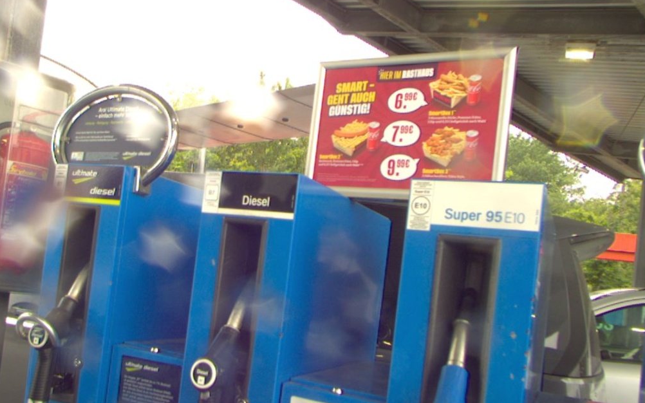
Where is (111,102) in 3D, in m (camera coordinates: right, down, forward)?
(-0.49, -0.22, 1.44)

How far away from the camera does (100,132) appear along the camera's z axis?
1340 mm

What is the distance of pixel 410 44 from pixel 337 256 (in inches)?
19.2

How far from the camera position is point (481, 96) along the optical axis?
133 cm

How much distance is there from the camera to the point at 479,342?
2.32 meters

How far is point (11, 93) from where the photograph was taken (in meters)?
1.85

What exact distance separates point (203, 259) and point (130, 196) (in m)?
0.32

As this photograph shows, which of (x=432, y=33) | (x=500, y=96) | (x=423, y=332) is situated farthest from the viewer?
(x=423, y=332)

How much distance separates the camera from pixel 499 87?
1.26 metres

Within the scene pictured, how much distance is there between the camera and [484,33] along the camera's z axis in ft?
4.54

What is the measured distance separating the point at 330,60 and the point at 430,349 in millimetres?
1340

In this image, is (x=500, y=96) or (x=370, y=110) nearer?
(x=500, y=96)

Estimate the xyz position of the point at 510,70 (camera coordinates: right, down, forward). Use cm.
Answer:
(38, -25, 142)

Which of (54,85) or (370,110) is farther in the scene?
(54,85)

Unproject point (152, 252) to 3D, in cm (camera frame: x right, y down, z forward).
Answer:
(-39, 11, 142)

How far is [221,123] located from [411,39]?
13.5m

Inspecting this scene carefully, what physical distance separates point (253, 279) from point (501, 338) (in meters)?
0.89

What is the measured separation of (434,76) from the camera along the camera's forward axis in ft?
4.24

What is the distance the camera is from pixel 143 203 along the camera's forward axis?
1356 mm

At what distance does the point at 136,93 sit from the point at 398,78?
1.84 ft

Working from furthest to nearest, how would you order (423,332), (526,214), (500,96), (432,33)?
(423,332)
(432,33)
(526,214)
(500,96)

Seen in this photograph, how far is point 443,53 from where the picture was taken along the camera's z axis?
1.26 meters

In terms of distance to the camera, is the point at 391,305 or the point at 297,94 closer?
the point at 297,94
